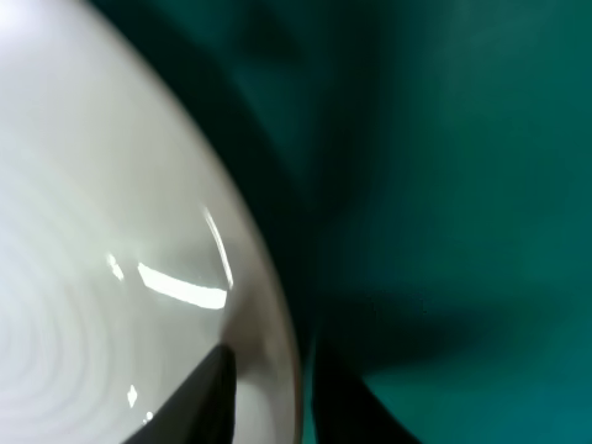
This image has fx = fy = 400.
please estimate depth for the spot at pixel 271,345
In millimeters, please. 93 mm or so.
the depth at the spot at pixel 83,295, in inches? Roughly 3.7 in from the viewpoint.
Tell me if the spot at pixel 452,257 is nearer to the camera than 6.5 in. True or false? true
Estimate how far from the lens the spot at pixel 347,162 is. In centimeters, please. Roughly 8.0 cm.
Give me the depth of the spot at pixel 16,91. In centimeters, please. 8.1 cm.
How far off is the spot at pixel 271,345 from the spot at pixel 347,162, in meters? About 0.046 m.
